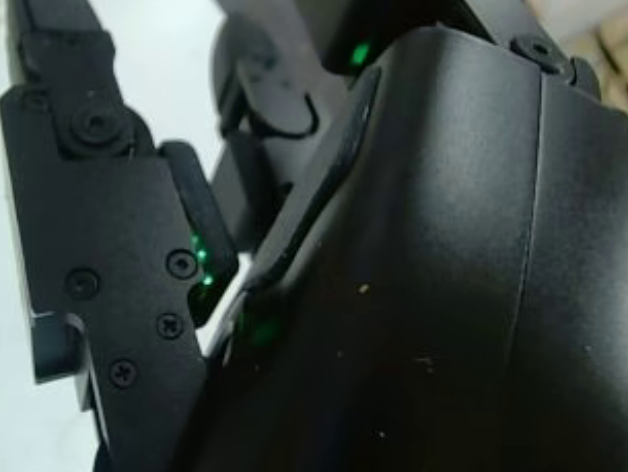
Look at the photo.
Of the spot at pixel (194, 64) and the spot at pixel (390, 328), the lower depth value goes to the spot at pixel (390, 328).
Of the spot at pixel (474, 1) and the spot at pixel (371, 415), the lower depth value goes to the spot at pixel (371, 415).
Measured from the camera, the spot at pixel (373, 468) is 5 cm away.
The z-distance from the camera to the spot at pixel (126, 359) is 7 cm.
Looking through the camera, the spot at pixel (192, 376) is about 7 cm away.
The spot at pixel (390, 328) and the spot at pixel (373, 468) sit about 1 cm from each other.
